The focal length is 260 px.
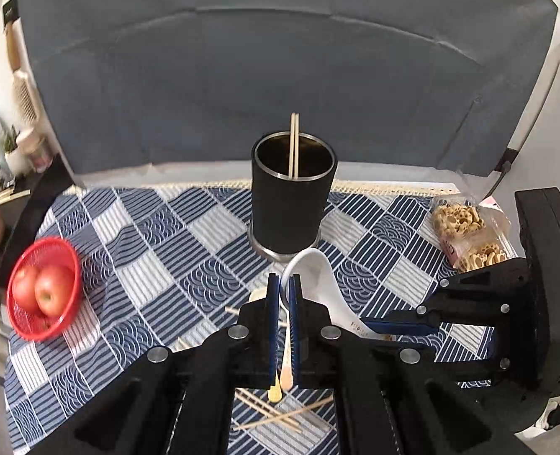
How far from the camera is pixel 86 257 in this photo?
0.35 meters

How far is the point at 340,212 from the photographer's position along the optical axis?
46.4cm

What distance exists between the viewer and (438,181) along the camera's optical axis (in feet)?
1.84

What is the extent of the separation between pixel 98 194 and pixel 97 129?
13.5 centimetres

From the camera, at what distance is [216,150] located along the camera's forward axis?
492 millimetres

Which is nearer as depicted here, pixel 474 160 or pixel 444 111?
pixel 444 111

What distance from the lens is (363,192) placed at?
0.50 m

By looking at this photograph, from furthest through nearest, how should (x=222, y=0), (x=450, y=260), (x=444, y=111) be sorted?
1. (x=444, y=111)
2. (x=450, y=260)
3. (x=222, y=0)

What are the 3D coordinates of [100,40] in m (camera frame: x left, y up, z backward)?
(0.300, 0.306, -0.262)

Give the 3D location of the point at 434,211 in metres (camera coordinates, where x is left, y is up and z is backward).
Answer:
(-0.309, 0.029, -0.451)

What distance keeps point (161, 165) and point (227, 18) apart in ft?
1.09

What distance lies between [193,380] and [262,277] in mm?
315

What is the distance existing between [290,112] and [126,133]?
1.081 ft

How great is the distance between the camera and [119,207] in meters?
0.42

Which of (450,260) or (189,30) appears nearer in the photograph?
(189,30)

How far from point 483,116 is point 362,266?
0.48 meters

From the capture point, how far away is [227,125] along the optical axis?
44.8 centimetres

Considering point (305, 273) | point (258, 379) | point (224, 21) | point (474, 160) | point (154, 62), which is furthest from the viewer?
point (474, 160)

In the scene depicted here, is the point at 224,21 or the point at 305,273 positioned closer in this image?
the point at 305,273

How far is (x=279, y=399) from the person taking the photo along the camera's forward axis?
0.27 meters

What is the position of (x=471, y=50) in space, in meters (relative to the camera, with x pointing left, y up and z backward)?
(-0.373, 0.337, -0.303)

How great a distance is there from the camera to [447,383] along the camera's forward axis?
2.10 inches

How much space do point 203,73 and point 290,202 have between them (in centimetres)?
26.9
